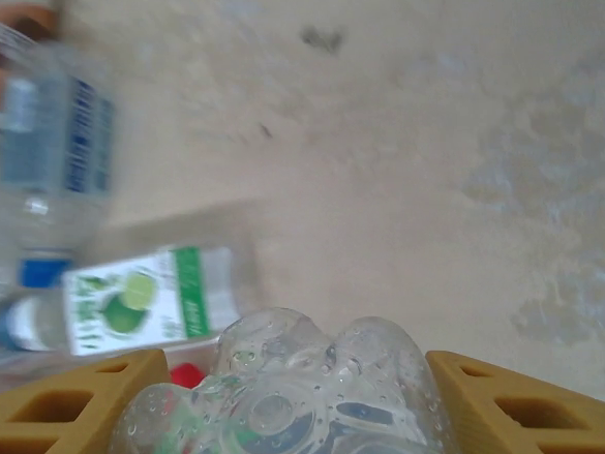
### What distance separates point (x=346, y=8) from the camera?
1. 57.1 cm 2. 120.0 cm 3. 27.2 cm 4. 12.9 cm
3.

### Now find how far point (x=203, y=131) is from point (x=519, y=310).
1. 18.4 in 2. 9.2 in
2.

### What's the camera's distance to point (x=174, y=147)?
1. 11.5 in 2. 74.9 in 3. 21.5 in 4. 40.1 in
1.

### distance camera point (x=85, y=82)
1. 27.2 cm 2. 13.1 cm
1.

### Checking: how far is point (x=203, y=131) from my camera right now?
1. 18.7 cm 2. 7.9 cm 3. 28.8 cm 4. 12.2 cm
3.

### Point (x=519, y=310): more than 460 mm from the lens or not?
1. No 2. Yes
1.

